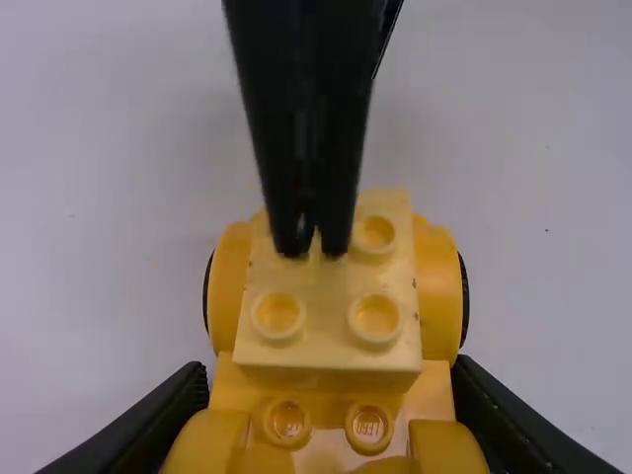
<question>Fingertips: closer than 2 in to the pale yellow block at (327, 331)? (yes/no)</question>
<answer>Yes</answer>
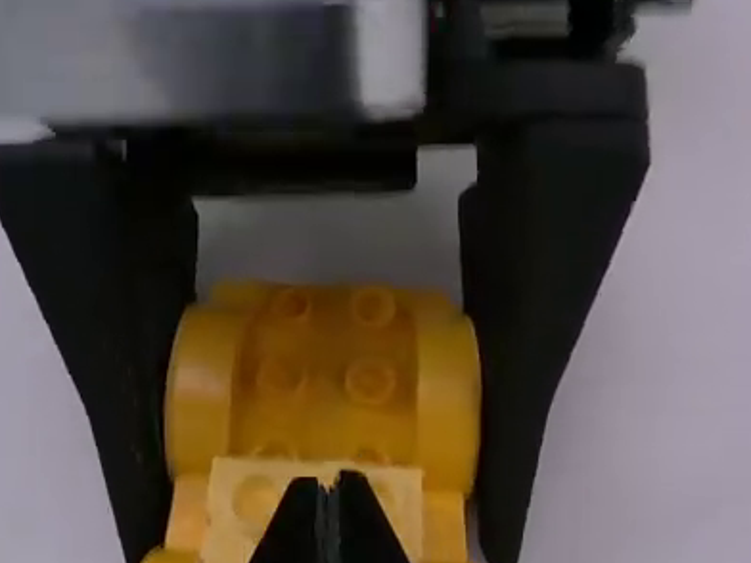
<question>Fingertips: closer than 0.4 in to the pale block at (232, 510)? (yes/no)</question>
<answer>No</answer>
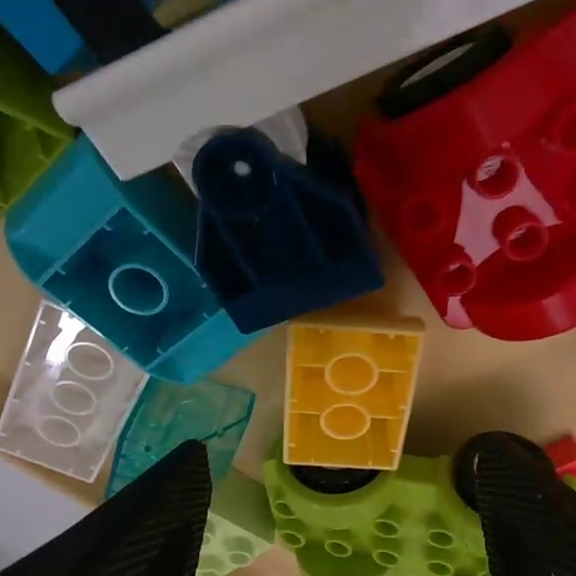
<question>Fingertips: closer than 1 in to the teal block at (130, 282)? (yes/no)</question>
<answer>No</answer>
